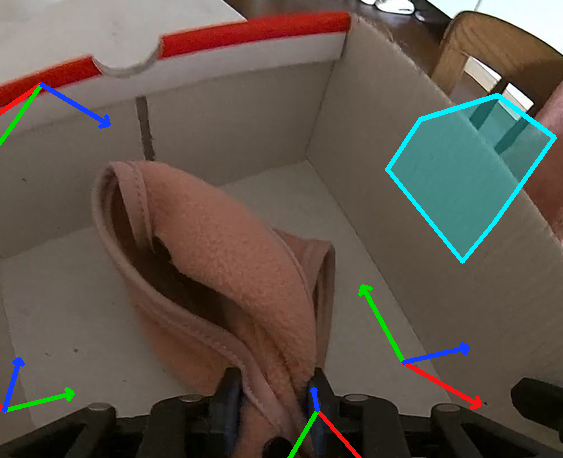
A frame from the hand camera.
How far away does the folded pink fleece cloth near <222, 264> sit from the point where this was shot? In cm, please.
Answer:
13.7 cm
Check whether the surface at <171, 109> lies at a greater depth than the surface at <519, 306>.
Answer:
yes
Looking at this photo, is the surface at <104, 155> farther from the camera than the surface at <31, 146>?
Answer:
yes
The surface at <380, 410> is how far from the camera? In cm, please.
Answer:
9.3 cm
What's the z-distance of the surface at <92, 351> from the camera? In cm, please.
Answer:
18.4 cm
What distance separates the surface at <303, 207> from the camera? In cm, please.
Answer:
24.8 cm
